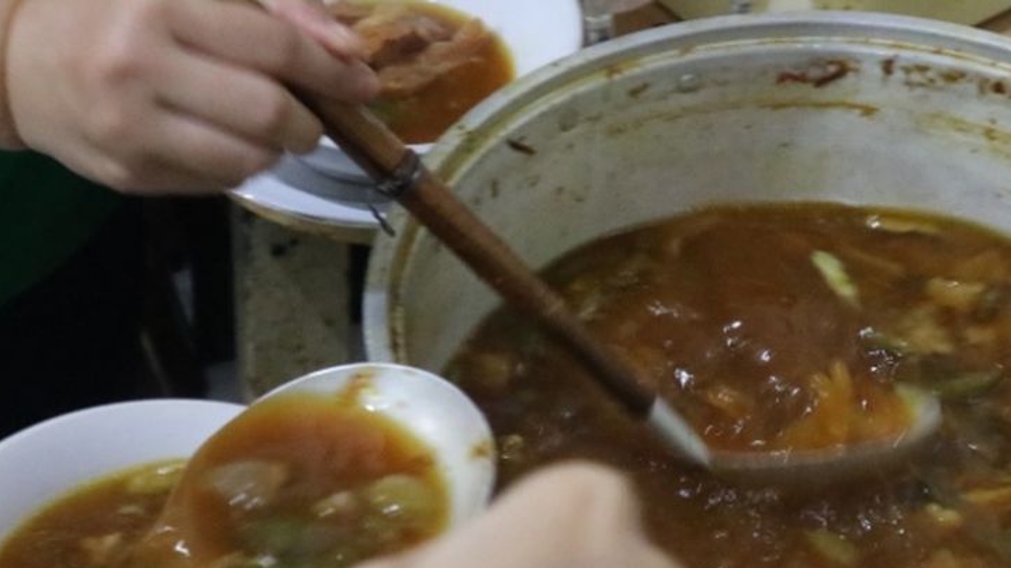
How far away does the metal ladle seen at (567, 328) sit from the point where this was shot?
a. 0.53 m b. 0.33 m c. 0.20 m d. 0.86 m
d. 0.86 m

